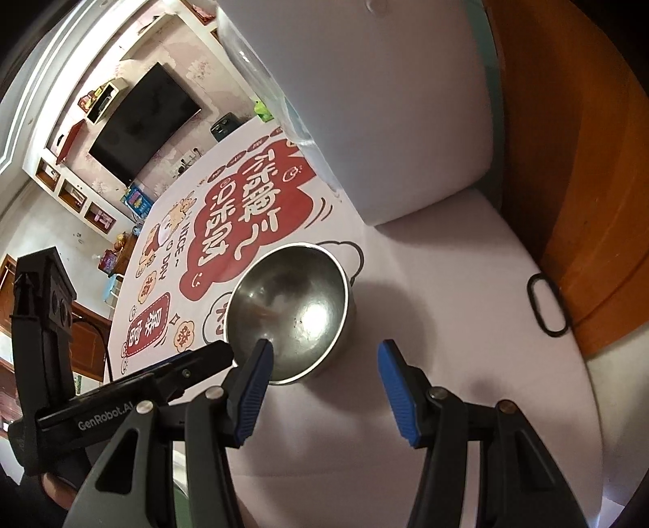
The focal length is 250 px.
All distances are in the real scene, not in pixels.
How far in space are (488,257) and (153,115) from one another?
2311 millimetres

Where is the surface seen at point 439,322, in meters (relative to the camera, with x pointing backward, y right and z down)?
(-0.171, 0.085, 0.031)

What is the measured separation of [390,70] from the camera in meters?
0.099

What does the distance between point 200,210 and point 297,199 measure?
11.30 inches

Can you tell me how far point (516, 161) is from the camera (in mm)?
145

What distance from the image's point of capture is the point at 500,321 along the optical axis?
147 mm

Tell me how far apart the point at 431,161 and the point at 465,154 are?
0.033 metres

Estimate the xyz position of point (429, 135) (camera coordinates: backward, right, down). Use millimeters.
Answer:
(-140, 72, -100)

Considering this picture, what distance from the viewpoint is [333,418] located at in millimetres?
173

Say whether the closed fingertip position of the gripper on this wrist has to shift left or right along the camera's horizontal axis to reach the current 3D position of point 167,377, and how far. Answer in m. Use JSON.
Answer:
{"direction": "left", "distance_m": 0.081}

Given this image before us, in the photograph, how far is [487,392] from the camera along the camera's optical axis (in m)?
0.131

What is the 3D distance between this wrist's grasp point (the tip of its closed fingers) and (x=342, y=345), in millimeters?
32

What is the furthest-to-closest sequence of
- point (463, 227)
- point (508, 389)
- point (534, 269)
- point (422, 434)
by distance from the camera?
point (463, 227), point (534, 269), point (508, 389), point (422, 434)

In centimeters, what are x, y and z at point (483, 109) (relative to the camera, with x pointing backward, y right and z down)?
(-12.2, 11.5, -12.5)

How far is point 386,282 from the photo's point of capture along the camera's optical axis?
0.680ft

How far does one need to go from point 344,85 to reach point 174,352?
1.219 feet

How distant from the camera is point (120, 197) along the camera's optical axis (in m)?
1.783

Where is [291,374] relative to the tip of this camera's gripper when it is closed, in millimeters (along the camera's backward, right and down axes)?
(-40, -25, 31)

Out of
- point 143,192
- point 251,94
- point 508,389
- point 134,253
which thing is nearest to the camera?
point 508,389

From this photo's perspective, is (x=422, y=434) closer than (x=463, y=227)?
Yes

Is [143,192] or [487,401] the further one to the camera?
[143,192]

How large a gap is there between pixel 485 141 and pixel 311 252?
0.562ft

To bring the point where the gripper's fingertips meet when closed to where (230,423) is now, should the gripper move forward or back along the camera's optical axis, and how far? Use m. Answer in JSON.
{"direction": "back", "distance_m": 0.064}

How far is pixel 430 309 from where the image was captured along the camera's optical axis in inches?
7.06

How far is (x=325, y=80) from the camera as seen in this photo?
102 mm

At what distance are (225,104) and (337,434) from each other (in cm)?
216.2

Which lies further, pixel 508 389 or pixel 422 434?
pixel 508 389
